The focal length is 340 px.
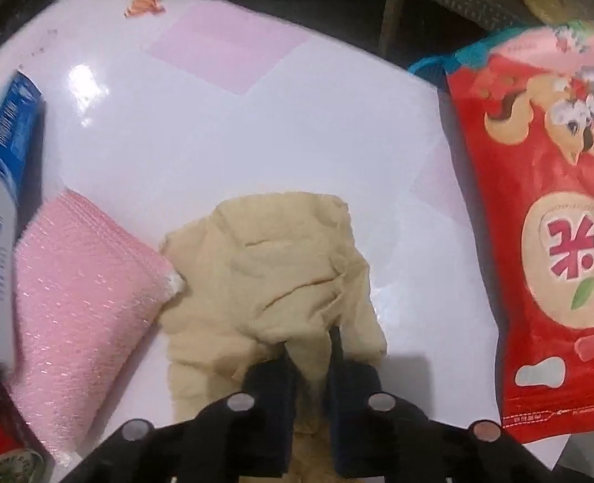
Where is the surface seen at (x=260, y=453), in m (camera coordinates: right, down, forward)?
(-0.009, 0.047, 0.065)

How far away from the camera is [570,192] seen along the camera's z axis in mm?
108

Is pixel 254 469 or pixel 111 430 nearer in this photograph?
pixel 254 469

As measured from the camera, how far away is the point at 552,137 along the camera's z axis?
11.8 cm

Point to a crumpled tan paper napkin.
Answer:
(277, 268)

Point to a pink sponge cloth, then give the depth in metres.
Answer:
[83,307], 0.115 metres

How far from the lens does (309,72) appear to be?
18.0cm

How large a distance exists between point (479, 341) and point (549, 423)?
0.186 ft

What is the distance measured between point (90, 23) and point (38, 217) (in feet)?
0.712

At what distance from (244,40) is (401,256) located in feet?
0.542

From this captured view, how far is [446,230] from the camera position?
14.7 centimetres

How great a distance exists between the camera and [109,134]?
0.175 meters

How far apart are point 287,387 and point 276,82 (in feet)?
0.521

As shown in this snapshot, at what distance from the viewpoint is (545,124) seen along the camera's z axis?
0.120 metres

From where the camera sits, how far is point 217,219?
0.137 m

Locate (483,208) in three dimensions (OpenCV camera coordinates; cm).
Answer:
(9.1, -1.7, 14.9)

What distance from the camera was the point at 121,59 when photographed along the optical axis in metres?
0.196

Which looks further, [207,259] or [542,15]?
[542,15]
